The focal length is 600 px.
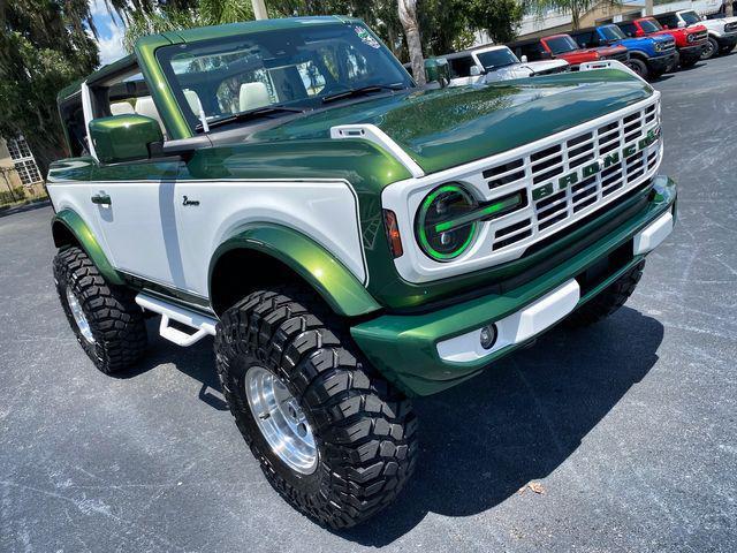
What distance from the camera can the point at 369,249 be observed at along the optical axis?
6.39ft

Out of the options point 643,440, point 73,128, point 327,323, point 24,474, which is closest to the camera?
point 327,323

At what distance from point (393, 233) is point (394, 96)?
5.25ft

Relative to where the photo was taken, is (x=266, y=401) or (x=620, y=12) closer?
(x=266, y=401)

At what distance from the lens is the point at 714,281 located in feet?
13.4

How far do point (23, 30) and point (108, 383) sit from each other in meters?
23.7

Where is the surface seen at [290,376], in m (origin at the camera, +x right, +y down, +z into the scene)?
(-0.29, 0.37, 2.19)

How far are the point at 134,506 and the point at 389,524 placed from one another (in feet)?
4.07

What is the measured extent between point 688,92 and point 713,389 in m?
11.9

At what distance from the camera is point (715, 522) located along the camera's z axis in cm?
216

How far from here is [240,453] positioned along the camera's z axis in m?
3.12

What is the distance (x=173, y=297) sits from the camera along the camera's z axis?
341 cm

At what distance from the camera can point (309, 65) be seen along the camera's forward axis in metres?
3.39

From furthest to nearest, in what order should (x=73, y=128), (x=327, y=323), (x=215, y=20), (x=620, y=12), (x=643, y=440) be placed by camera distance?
(x=620, y=12), (x=215, y=20), (x=73, y=128), (x=643, y=440), (x=327, y=323)

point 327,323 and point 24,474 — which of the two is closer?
point 327,323

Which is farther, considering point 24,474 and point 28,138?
point 28,138

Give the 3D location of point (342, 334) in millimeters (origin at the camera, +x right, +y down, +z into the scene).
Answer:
(-97, 217, 2230)

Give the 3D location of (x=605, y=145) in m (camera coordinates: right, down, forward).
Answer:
(0.92, -0.51, 2.33)

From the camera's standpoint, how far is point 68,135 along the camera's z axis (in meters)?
4.61

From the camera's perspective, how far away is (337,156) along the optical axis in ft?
6.64

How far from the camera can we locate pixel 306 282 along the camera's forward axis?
2.33 metres

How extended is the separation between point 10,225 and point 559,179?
16.2 meters

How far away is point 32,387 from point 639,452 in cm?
402
